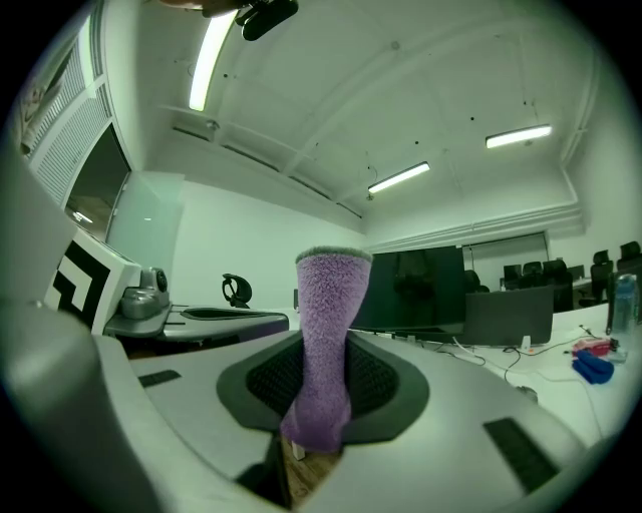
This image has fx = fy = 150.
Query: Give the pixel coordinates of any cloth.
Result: [326, 341]
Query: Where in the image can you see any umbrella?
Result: I can't find the umbrella in this picture.
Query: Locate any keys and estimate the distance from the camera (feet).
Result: I can't see the keys here.
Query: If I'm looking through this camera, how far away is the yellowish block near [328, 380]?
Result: I don't see any yellowish block in this image.
